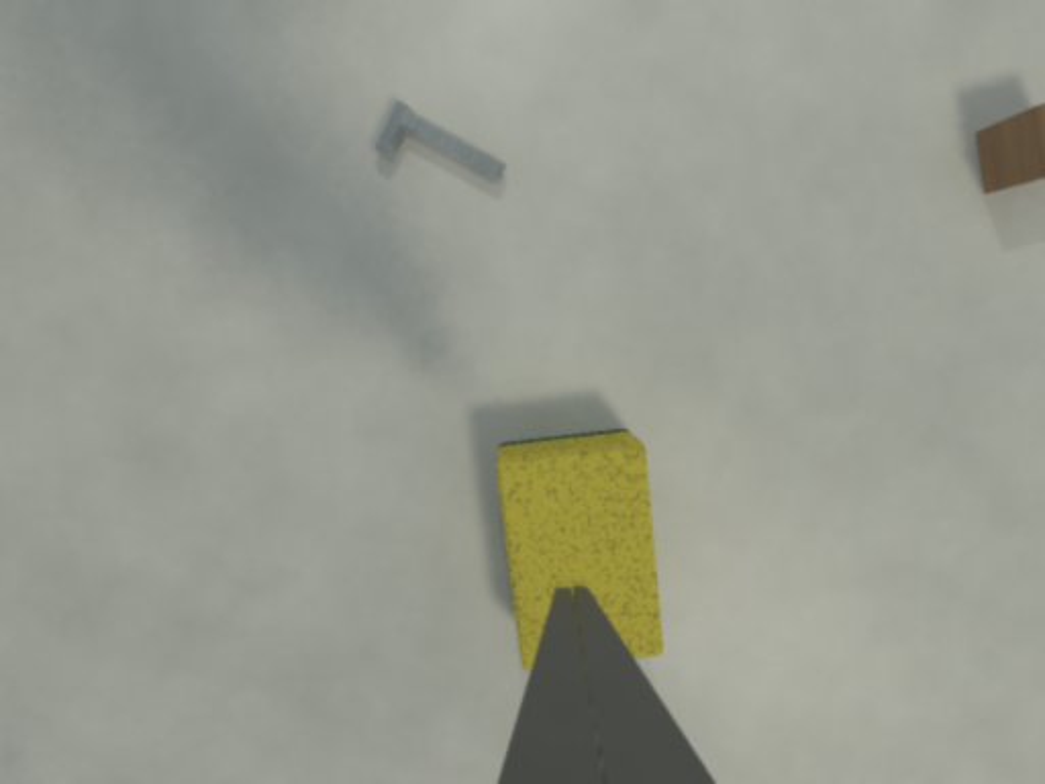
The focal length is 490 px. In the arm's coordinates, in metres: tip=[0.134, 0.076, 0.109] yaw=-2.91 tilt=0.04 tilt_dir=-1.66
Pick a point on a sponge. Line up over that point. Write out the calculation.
Sponge: pixel (580, 531)
Where the gripper would land: (555, 512)
Gap right in the image ~ 0.009 m
Gap up in the image ~ -0.008 m
Image right, in the arm's axes = (cos(yaw), sin(yaw)) = (cos(-2.91), sin(-2.91)) = (-0.973, -0.230)
Image up, in the arm's axes = (-sin(yaw), cos(yaw)) = (0.230, -0.973)
Move = gap right * image right + gap up * image up = 0.009 * (-0.973, -0.230) + (-0.008) * (0.230, -0.973) = (-0.011, 0.006) m
Goal = tip + move = (0.134, 0.076) + (-0.011, 0.006) = (0.123, 0.082) m
Distance to move = sqrt((-0.011)**2 + 0.006**2) = 0.013 m
Already lined up (within 0.02 m)? 0.013 < 0.02, so yes
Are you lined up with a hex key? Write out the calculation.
Hex key: pixel (437, 141)
Where the gripper would land: (555, 512)
Gap right in the image ~ -0.042 m
Gap up in the image ~ 0.151 m
Image right, in the arm's axes = (cos(yaw), sin(yaw)) = (cos(-2.91), sin(-2.91)) = (-0.973, -0.230)
Image up, in the arm's axes = (-sin(yaw), cos(yaw)) = (0.230, -0.973)
Move = gap right * image right + gap up * image up = -0.042 * (-0.973, -0.230) + 0.151 * (0.230, -0.973) = (0.076, -0.137) m
Goal = tip + move = (0.134, 0.076) + (0.076, -0.137) = (0.210, -0.061) m
Distance to move = sqrt(0.076**2 + (-0.137)**2) = 0.157 m
Lined up (within 0.02 m)? 0.157 >= 0.02, so no
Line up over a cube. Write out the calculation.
Cube: pixel (1013, 150)
Where the gripper would land: (555, 512)
Gap right in the image ~ 0.186 m
Gap up in the image ~ 0.137 m
Image right, in the arm's axes = (cos(yaw), sin(yaw)) = (cos(-2.91), sin(-2.91)) = (-0.973, -0.230)
Image up, in the arm's axes = (-sin(yaw), cos(yaw)) = (0.230, -0.973)
Move = gap right * image right + gap up * image up = 0.186 * (-0.973, -0.230) + 0.137 * (0.230, -0.973) = (-0.149, -0.176) m
Goal = tip + move = (0.134, 0.076) + (-0.149, -0.176) = (-0.015, -0.100) m
Distance to move = sqrt((-0.149)**2 + (-0.176)**2) = 0.231 m
Already lined up (within 0.02 m)? 0.231 >= 0.02, so no
